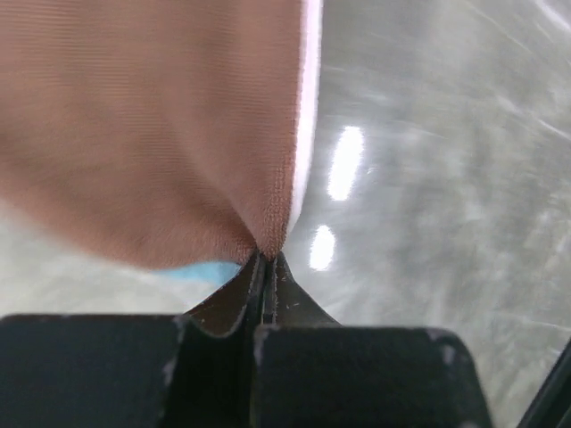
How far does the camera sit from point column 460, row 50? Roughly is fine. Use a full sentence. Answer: From the viewpoint of this photo, point column 460, row 50 is 6 in away.
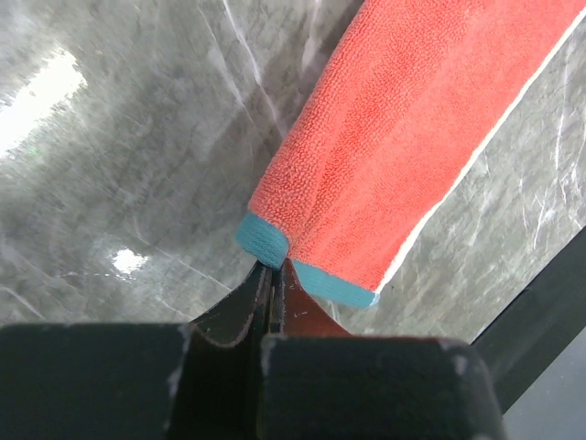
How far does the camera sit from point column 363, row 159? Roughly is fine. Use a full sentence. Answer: From the viewpoint of this photo, point column 363, row 159 is 7 in away.
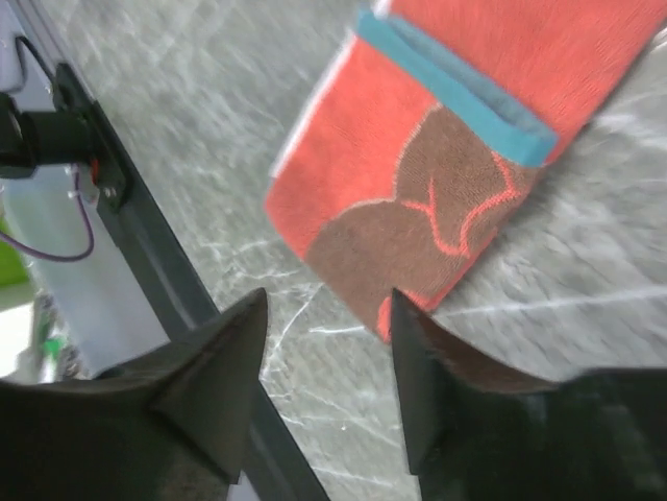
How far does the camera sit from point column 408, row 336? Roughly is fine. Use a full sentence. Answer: From the viewpoint of this photo, point column 408, row 336 is 4 in away.
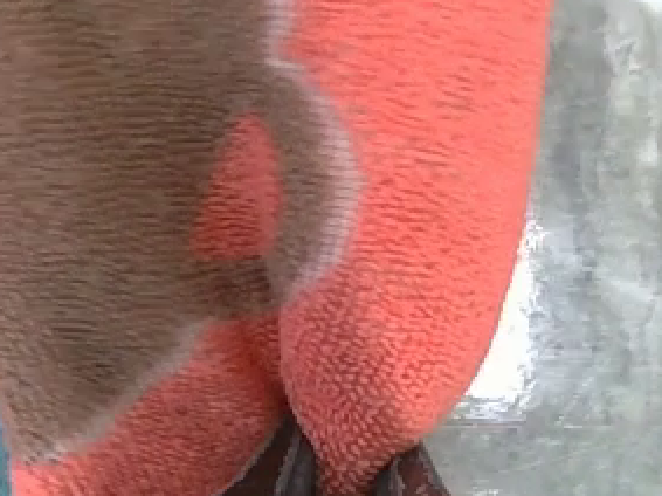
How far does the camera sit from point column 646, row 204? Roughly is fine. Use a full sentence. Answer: From the viewpoint of this photo, point column 646, row 204 is 6 in away.
